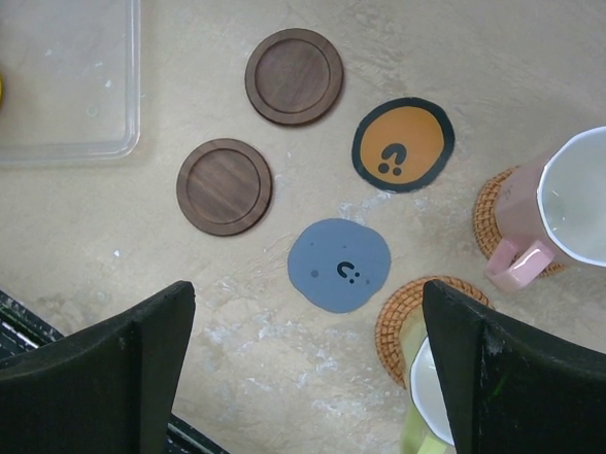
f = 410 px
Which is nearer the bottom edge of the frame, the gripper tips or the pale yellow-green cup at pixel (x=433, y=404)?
the pale yellow-green cup at pixel (x=433, y=404)
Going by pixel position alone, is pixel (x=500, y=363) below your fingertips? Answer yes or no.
yes
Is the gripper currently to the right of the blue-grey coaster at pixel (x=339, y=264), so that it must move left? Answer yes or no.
no
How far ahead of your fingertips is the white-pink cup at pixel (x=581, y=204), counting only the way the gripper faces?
about 13.4 cm
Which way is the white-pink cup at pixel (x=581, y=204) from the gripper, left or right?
right
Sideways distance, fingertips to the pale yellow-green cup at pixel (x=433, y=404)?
7.4 cm to the right
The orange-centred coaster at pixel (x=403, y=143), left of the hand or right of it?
right
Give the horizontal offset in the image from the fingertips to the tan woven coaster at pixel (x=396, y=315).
7.6 cm to the right
